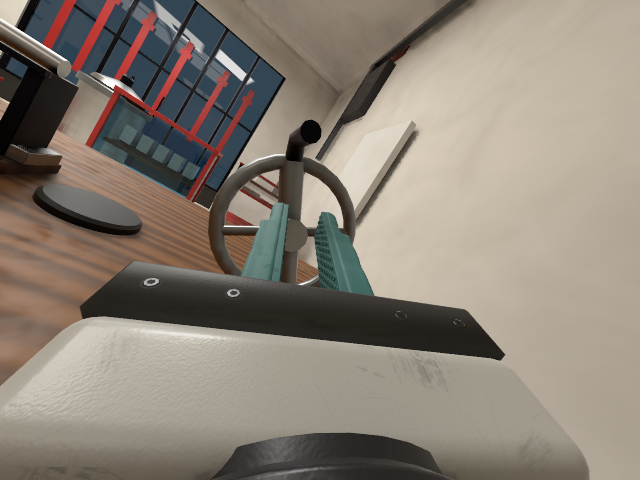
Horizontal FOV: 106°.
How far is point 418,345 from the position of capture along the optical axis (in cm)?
6.6

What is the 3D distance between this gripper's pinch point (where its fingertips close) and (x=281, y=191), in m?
0.058

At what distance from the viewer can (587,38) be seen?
3.059 feet

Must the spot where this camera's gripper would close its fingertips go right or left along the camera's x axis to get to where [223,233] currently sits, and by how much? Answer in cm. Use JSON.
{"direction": "left", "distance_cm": 7.5}

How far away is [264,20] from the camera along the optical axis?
391.3cm

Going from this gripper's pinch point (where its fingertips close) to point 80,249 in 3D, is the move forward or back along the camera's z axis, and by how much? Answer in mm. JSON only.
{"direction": "forward", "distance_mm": 47}

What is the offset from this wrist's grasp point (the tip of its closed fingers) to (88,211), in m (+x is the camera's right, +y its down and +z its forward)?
(-0.255, -0.019, 0.095)

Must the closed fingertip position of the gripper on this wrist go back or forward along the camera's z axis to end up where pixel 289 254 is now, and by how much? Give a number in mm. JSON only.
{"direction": "forward", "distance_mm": 54}

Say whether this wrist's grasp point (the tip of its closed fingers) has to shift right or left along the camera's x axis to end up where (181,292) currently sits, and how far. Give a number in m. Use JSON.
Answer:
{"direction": "left", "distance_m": 0.022}

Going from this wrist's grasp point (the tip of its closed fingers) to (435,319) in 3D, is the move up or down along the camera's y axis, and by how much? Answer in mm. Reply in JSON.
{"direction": "down", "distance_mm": 39}

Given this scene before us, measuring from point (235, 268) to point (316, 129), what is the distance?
147 millimetres

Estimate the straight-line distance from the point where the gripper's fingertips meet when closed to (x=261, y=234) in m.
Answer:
0.064

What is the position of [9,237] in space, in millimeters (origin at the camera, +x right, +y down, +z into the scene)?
(-252, -2, 196)

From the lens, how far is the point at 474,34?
1.639 meters

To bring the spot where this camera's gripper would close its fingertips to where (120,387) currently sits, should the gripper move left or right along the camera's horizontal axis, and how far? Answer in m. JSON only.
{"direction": "left", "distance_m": 0.019}

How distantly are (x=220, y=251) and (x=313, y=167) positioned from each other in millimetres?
117

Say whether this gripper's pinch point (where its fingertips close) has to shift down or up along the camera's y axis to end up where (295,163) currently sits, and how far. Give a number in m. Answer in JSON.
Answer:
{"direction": "up", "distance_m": 0.056}

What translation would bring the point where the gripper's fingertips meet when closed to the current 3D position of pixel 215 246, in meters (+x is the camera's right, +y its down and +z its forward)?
(-0.082, 0.020, 0.036)

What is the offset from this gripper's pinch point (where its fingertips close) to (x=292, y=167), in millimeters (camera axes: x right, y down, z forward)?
(-11, -52, 34)

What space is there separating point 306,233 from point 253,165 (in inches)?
3.06
